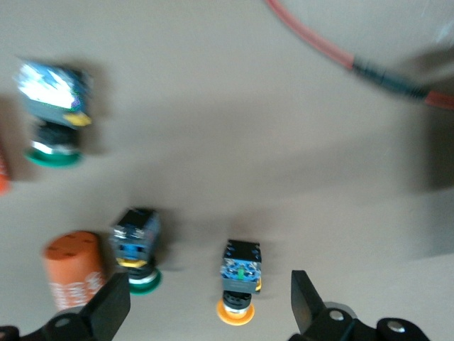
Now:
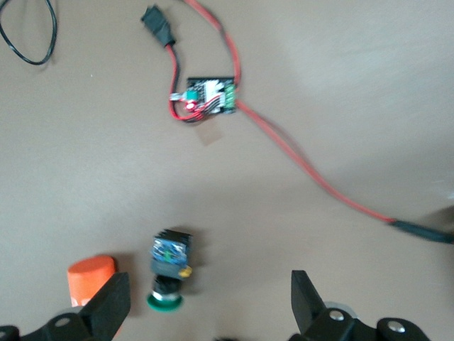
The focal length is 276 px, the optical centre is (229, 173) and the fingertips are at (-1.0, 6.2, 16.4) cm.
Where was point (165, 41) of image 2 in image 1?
out of view
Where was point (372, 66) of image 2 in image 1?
out of view
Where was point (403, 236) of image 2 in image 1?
[364, 88]
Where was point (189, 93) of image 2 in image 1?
out of view
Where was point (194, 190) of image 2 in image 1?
out of view
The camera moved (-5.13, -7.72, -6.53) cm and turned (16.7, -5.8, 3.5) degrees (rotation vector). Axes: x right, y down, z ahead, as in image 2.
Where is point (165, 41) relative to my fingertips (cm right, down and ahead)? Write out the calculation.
Match in image 1: out of view, so can't triangulate
Depth by eye ≈ 26.6 cm
Right of the camera = (x - centre x) * depth / focal length = (165 - 229) * 26.6 / 276 = -6.2 cm
Down from the camera = (y - centre y) * depth / focal length = (41 - 173) * 26.6 / 276 = -12.7 cm
From the fingertips = (right, down, depth) - fingertips = (-6.2, -12.7, 26.6) - (-1.0, 6.2, 16.4) = (-5.2, -18.9, 10.2) cm
Between the fingers? no
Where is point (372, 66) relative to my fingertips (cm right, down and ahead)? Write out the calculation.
Match in image 1: out of view, so can't triangulate
Depth by eye ≈ 25.2 cm
Right of the camera ≈ 13.3 cm
Down from the camera ≈ -9.9 cm
From the fingertips = (right, down, depth) - fingertips = (13.3, -9.9, 25.2) - (-1.0, 6.2, 16.4) = (14.3, -16.1, 8.8) cm
Between the fingers? no
